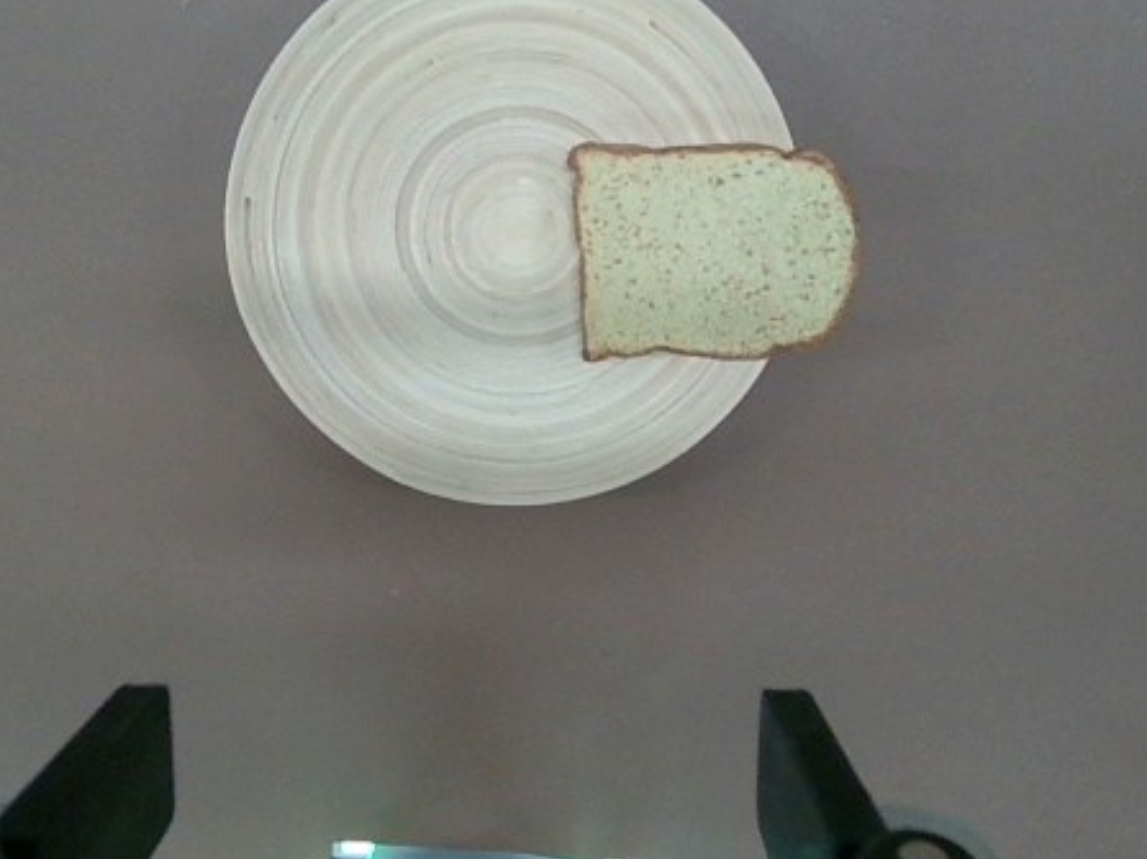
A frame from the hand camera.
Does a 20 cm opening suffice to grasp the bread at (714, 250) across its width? Yes
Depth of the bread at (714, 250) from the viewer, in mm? 505
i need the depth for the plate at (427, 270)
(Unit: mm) 548
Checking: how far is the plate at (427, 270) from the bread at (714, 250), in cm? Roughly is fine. 16
